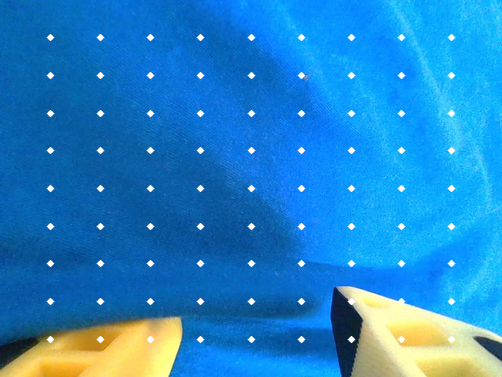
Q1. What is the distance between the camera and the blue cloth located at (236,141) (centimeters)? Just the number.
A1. 9.0

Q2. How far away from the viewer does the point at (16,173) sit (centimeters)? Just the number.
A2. 6.8

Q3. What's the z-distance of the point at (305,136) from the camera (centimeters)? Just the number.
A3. 9.9

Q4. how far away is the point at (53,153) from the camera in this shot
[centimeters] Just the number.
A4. 7.0

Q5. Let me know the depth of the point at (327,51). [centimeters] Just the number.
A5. 9.7

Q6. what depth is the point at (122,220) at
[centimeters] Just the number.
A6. 7.9

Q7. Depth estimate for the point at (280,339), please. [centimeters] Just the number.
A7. 10.8

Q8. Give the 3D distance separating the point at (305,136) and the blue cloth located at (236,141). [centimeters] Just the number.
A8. 2.4

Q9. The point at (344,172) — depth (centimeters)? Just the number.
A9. 10.9

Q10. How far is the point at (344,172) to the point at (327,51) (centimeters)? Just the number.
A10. 4.1

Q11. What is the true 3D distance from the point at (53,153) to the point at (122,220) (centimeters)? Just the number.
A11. 2.2

